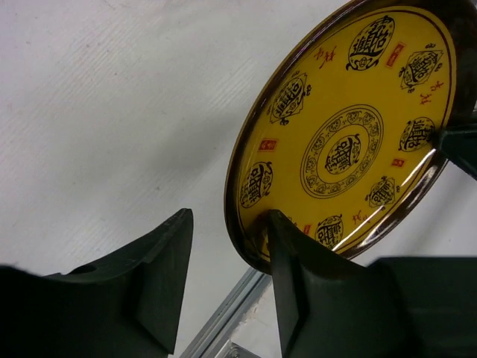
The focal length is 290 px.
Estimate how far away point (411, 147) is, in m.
0.18
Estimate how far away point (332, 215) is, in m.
0.18
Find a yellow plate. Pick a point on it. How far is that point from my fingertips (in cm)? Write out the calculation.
Where the fingertips would meet: at (229, 215), depth ≈ 14.9 cm
Yellow plate: at (333, 151), depth ≈ 15.5 cm
Forward = object depth - fingertip depth = 15.5 - 14.9 = 0.6 cm
Right of the fingertips ≈ 5.5 cm
Down from the fingertips ≈ -3.3 cm
Straight-line distance = sqrt(forward^2 + right^2 + down^2) = sqrt(0.6^2 + 5.5^2 + (-3.3)^2) = 6.4 cm
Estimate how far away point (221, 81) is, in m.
0.32
